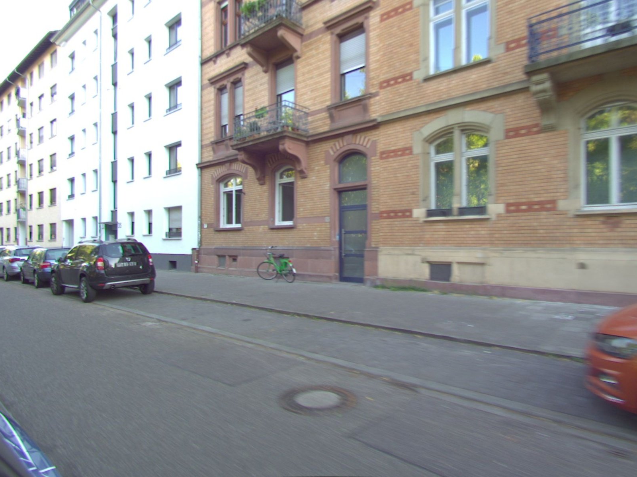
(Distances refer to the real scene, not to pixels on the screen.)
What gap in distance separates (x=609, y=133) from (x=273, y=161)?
9933mm

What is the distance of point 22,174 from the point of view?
128 feet

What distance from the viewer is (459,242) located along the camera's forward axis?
379 inches

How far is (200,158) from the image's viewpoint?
17627 mm

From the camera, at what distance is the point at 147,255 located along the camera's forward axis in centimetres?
1144

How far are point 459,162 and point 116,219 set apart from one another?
2131 centimetres

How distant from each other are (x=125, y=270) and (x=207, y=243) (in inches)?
247

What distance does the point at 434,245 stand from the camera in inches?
397

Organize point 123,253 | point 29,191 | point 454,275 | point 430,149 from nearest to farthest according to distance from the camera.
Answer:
point 454,275 → point 430,149 → point 123,253 → point 29,191

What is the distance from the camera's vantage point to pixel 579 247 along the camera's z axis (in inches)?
311

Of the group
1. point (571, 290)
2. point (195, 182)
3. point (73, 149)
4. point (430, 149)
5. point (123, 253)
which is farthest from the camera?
point (73, 149)

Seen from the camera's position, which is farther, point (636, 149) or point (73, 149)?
point (73, 149)

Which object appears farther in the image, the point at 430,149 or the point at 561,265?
the point at 430,149

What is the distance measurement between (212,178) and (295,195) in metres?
5.22

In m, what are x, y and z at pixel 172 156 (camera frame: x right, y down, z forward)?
(-7.30, -4.02, 20.08)

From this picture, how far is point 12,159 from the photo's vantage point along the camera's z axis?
40.5 m

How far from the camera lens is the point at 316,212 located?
12.9m

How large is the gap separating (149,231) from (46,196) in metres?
18.2

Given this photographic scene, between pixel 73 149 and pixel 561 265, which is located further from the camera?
pixel 73 149

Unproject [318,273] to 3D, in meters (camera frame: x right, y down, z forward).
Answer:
(0.01, 1.08, 12.68)

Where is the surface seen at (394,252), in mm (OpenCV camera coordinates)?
(2084, 373, 10781)

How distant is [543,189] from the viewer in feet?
27.4

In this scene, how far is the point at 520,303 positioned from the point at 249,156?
9875 mm
